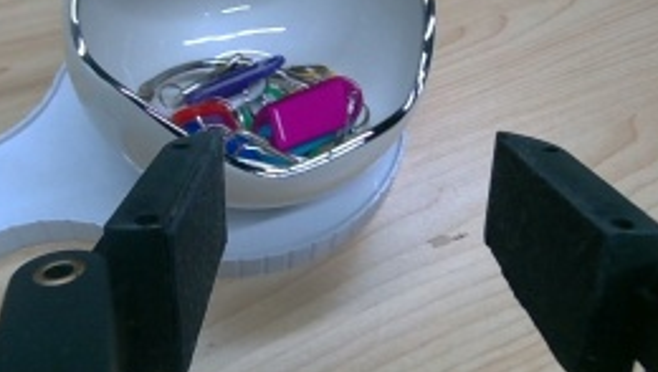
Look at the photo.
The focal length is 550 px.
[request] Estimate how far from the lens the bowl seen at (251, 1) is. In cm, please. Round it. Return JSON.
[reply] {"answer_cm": 24}
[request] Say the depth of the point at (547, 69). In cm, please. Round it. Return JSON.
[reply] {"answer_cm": 32}
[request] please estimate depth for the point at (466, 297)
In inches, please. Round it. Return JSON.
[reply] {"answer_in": 9}
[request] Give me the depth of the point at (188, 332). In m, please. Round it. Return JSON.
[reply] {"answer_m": 0.08}
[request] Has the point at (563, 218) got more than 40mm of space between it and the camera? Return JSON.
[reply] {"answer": true}
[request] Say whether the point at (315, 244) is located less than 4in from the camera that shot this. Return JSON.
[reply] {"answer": false}
